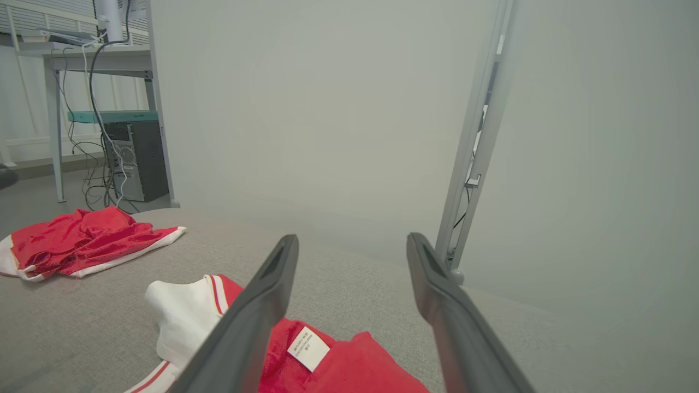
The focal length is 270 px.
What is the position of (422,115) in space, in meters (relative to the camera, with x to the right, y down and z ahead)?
(0.169, -0.236, 0.616)

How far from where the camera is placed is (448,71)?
571 millimetres

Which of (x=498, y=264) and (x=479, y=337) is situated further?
(x=498, y=264)

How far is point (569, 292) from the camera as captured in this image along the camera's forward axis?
605 mm

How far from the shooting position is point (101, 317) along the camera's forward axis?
0.28 m

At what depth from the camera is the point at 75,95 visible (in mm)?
1601

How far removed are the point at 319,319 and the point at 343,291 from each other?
64 mm

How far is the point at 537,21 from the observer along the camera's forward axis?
0.49m

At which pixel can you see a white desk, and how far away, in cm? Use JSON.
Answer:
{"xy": [117, 63], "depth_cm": 94.5}

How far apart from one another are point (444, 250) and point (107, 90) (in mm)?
2375

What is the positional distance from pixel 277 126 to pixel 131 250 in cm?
49.6

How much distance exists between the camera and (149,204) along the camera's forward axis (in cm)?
143.8

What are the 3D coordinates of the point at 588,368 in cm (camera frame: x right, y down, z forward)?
(26.1, 16.3, 28.1)

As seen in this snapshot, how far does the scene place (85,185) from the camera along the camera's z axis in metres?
1.55

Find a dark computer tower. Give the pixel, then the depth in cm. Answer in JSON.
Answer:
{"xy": [137, 159], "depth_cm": 133.9}

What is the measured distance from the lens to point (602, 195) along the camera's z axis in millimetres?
528

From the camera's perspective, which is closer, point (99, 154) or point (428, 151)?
point (428, 151)

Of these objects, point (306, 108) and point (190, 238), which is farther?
point (306, 108)

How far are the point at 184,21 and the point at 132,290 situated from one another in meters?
0.80
